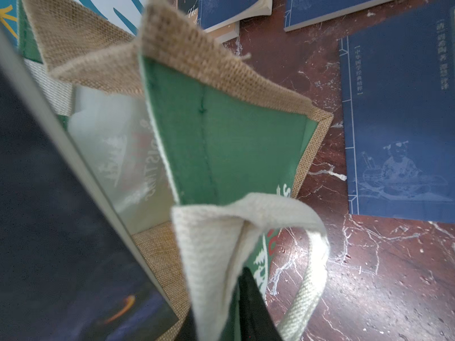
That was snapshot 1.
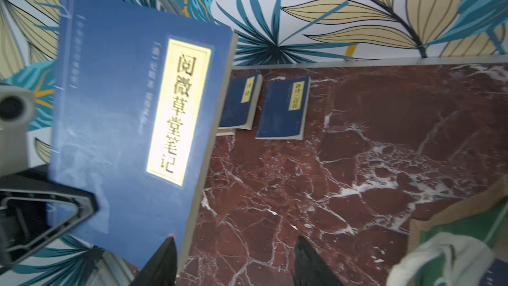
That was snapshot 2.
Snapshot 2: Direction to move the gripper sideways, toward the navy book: left.
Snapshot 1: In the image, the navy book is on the right.
